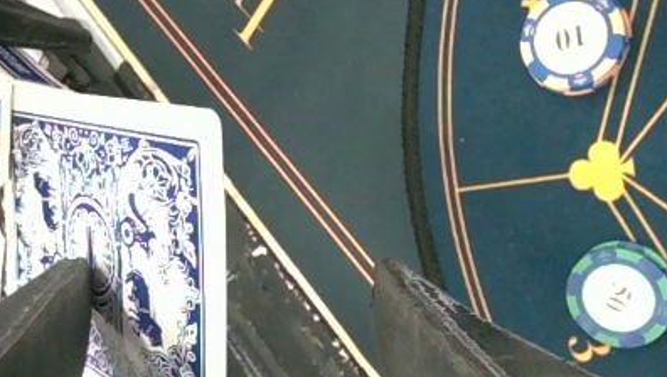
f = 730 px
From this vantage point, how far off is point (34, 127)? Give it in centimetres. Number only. 16
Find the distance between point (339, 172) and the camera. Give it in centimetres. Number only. 39
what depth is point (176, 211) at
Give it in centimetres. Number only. 12
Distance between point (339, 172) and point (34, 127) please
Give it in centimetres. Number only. 24
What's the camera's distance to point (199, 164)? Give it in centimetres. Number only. 12
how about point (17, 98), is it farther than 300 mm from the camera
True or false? False
